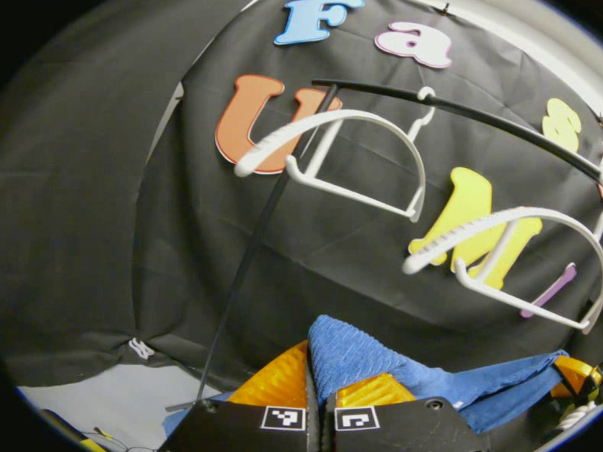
Does the gap between the lens and the blue ribbed garment at pixel x=361, y=358 exceed 0.2 m? Answer yes or no.
=> no
camera distance: the black rail at pixel x=508, y=128 less than the point at x=186, y=80? Answer yes or no.
=> yes
Please tell me the depth of the point at x=231, y=244 as seen from the camera. Use a full sentence.
=> The range from the camera to the point at x=231, y=244 is 0.645 m.
From this vantage point, how far off is the point at x=185, y=76? Use a full sentence.
=> From the lens, the point at x=185, y=76 is about 0.522 m away.
Please identify which of the point at x=218, y=107 and the point at x=158, y=305 is nearest the camera. Use a full sentence.
=> Depth-wise, of the point at x=218, y=107 and the point at x=158, y=305, the nearer is the point at x=218, y=107.
I'd like the distance from the camera to the point at x=253, y=274. Use a full sentence.
=> The camera sees the point at x=253, y=274 at a depth of 0.626 m.
